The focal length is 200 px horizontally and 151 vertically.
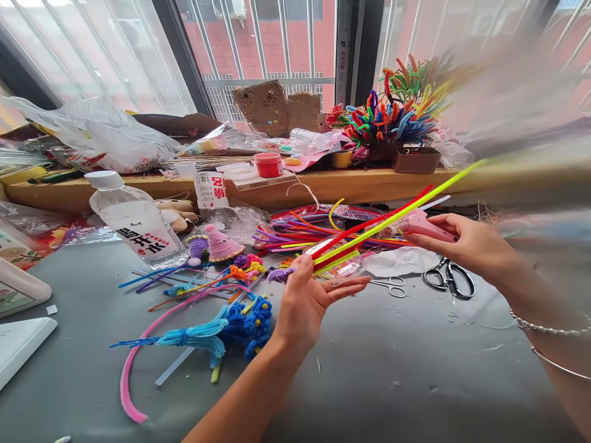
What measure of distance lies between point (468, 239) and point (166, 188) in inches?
24.49

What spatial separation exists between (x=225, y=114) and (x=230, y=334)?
115.1 centimetres

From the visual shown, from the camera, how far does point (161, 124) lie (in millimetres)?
784

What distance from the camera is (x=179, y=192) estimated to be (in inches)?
21.25

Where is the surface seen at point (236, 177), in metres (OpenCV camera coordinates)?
(-0.130, -0.133, 0.454)

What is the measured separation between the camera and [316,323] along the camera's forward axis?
19.7 cm

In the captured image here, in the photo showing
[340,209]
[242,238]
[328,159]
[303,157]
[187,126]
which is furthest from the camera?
[187,126]

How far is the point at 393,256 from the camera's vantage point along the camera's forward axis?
356 millimetres

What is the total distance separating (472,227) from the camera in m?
0.18

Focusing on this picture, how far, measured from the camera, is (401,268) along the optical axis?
0.33 meters

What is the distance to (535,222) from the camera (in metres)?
0.37

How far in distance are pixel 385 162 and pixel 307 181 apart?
11.65 inches

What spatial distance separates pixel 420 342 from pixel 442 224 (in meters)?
0.20

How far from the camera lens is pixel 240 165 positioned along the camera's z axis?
498 mm

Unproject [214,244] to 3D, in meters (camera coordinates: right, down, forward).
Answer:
(-0.142, 0.055, 0.371)

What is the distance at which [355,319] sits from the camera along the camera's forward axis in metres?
0.27

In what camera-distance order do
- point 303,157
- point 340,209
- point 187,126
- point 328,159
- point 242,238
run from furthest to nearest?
point 187,126
point 303,157
point 328,159
point 340,209
point 242,238

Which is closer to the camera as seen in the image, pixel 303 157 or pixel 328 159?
pixel 328 159

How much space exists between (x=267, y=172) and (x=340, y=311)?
14.88 inches

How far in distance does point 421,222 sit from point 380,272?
0.16 m

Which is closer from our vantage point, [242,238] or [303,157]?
[242,238]

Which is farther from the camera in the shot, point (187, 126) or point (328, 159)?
point (187, 126)

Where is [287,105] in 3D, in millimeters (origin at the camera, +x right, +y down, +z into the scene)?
(-34, -715, 898)
